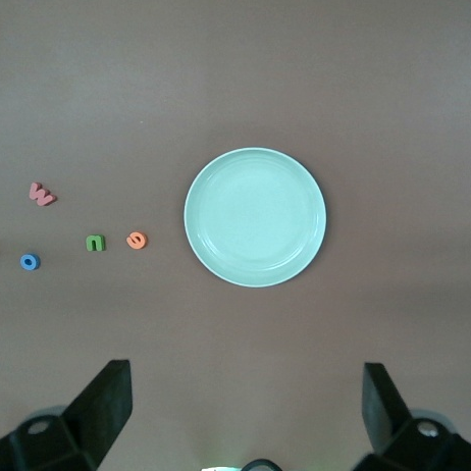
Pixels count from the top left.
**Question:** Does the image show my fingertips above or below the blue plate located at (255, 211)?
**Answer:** below

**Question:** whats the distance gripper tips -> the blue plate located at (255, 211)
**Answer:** about 415mm

